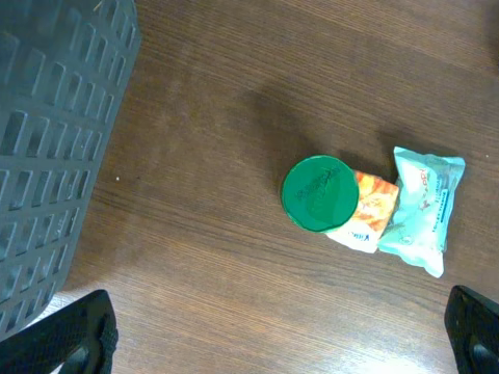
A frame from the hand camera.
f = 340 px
| sideways offset of the green-lidded jar from fingertips | right by 1.2 inches |
| the orange packet lateral side vs the fingertips | right |
| the green-lidded jar axial distance ahead of gripper | 7.3 inches |
| the orange packet approach depth from the gripper tips | 8.5 inches |
